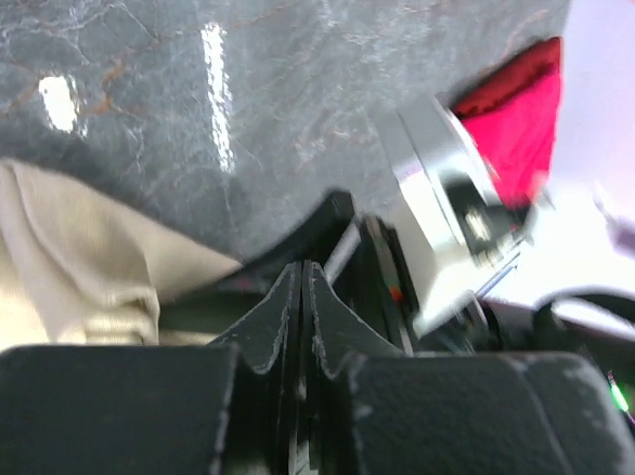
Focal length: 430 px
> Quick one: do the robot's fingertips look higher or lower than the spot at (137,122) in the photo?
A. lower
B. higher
A
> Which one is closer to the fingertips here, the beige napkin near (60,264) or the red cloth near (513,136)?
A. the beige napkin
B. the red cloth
A
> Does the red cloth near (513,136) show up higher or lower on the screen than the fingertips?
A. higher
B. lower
A
